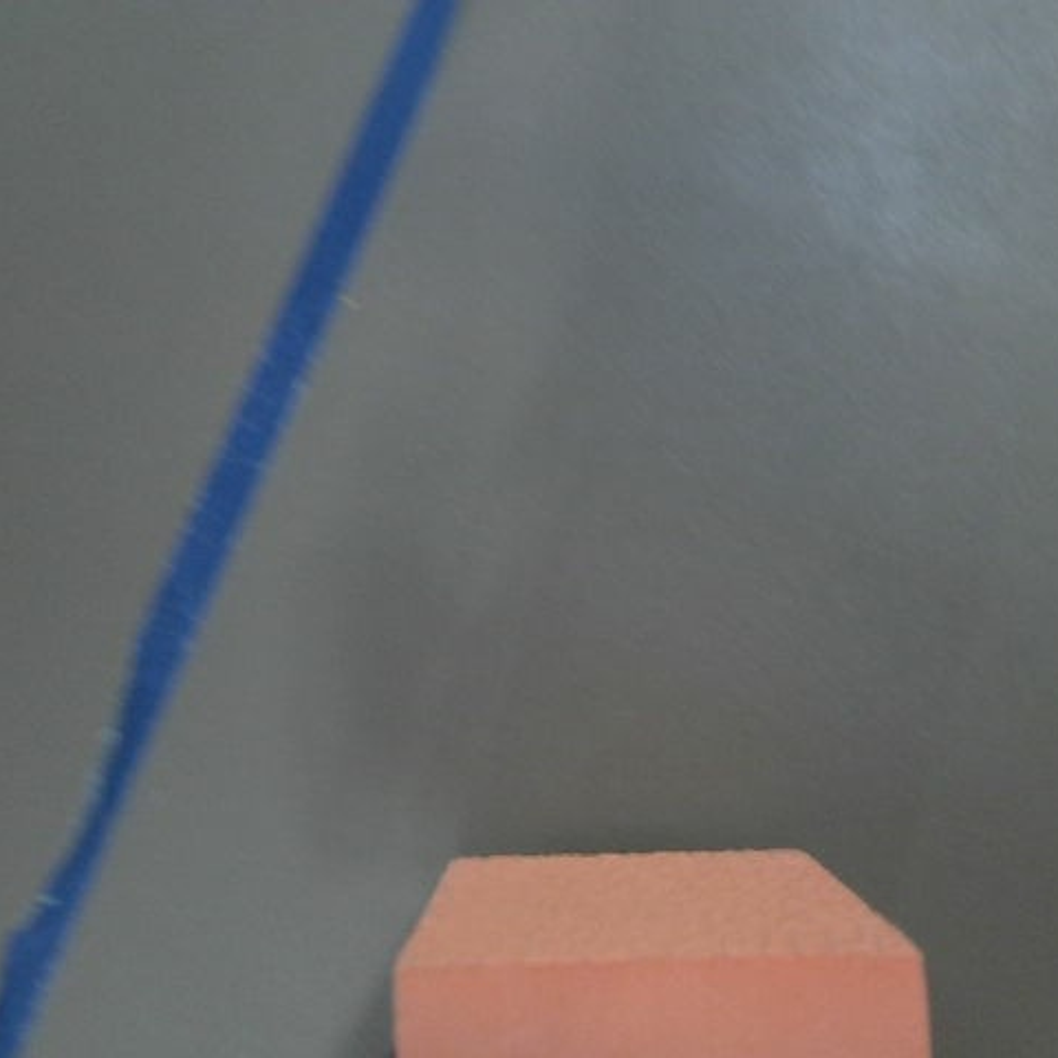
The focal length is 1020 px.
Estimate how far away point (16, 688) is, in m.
0.190
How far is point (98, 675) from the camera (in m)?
0.190
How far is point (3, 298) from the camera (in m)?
0.199
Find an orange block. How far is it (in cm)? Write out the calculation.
Location: (655, 953)
Endpoints: (402, 954), (918, 954)
Span in pixels = 918 - 402 = 516 px
True span ≈ 6.1 cm
Distance from the camera = focal length × true span / span in pixels = 1020 × 6.1 / 516 = 12.1 cm
